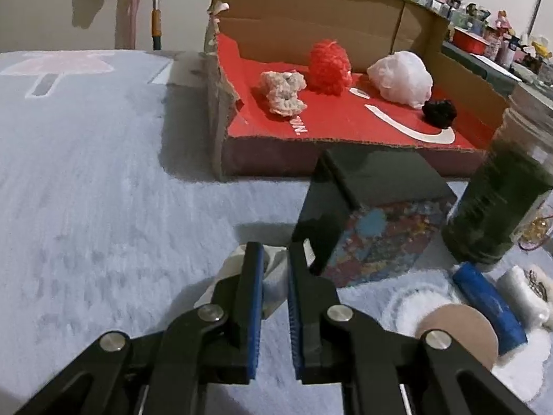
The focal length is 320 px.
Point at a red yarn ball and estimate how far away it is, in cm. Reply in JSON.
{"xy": [329, 66], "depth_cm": 35.0}
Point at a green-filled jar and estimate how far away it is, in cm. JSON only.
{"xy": [507, 183], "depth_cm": 16.1}
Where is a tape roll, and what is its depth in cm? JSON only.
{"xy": [461, 330], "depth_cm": 14.1}
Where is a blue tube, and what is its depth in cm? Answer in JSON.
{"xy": [487, 303], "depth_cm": 15.3}
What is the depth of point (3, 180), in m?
0.167
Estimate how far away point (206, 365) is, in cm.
6.5
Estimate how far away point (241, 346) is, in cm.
7.1
